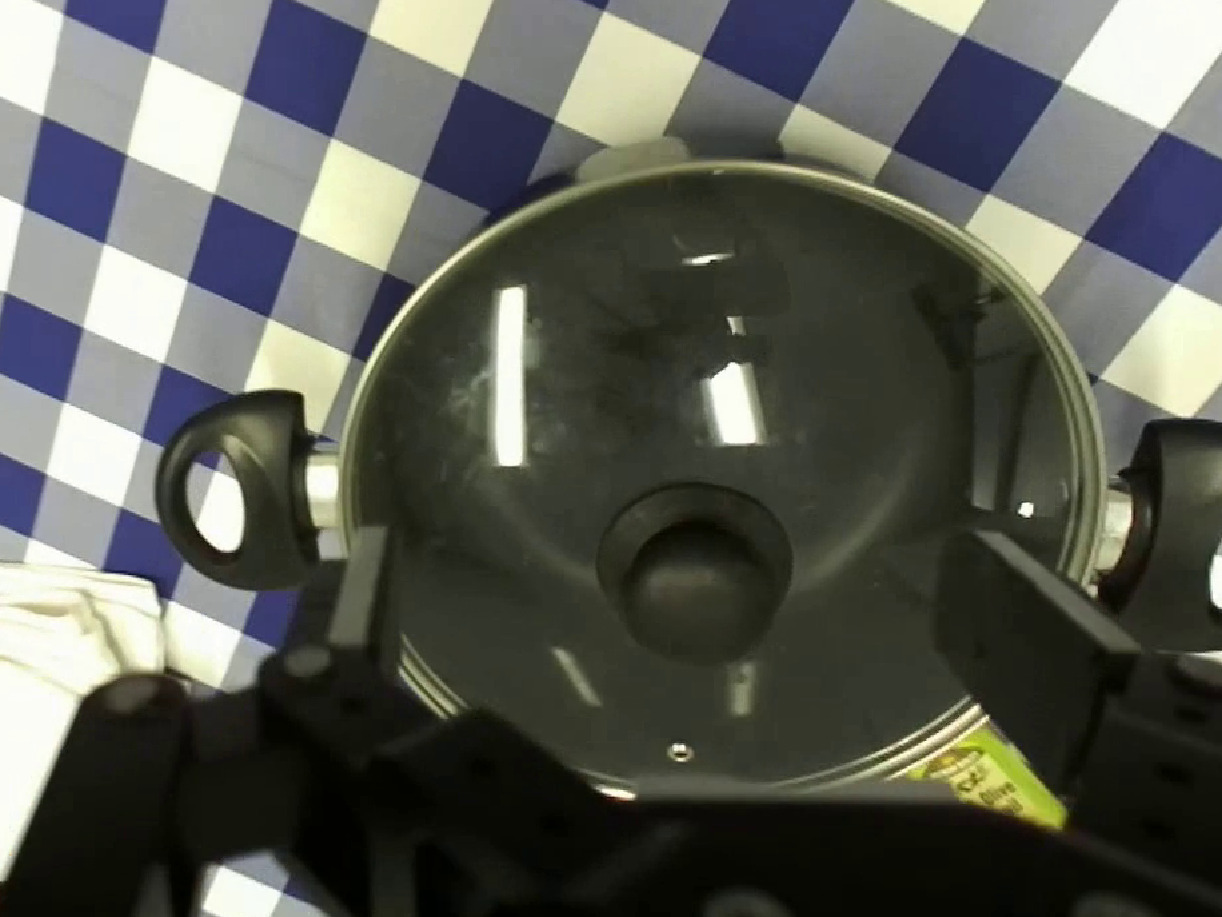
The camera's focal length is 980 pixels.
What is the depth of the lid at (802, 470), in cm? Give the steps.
Physical size ≈ 24.6 cm
Edges: (346, 498), (1098, 452)
Apparent size = √((1098 − 346)² + (498 − 452)²) = 753 px
Distance from the camera = focal length × physical size / apparent size = 980 × 24.6 / 753 = 32.0 cm
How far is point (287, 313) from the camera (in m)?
0.44
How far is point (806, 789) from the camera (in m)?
0.36
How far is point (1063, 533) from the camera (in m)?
0.32
